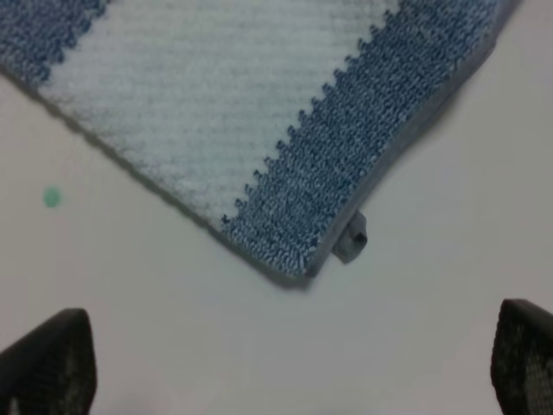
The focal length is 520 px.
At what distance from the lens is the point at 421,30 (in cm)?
23.5

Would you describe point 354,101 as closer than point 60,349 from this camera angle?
No

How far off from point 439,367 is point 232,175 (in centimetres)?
16.2

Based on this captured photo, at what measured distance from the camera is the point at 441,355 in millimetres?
293

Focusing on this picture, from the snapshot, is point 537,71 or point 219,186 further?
point 537,71

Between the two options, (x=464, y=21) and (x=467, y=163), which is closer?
(x=464, y=21)

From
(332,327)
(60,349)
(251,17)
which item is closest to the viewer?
(60,349)

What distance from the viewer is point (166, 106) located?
22.2 cm

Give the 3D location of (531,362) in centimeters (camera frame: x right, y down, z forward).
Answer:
(5.4, 3.3, 11.3)

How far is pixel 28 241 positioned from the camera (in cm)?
22.4

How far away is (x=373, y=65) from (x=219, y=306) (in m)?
0.134

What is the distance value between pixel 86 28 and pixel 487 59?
204 millimetres

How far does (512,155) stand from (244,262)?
6.45 inches

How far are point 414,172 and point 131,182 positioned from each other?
0.144 m

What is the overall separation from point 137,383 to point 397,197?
0.157 meters

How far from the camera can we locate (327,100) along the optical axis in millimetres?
242

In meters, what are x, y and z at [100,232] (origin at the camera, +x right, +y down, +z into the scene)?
(-0.078, 0.011, 0.232)

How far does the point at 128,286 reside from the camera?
0.237 m

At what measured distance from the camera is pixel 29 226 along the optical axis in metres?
0.223

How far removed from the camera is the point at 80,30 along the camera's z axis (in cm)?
21.0

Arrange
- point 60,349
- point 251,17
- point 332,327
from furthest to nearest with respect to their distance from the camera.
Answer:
point 332,327 > point 251,17 > point 60,349

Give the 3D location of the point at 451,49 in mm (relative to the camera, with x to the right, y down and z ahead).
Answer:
(76, -70, 235)

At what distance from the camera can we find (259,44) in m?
0.232
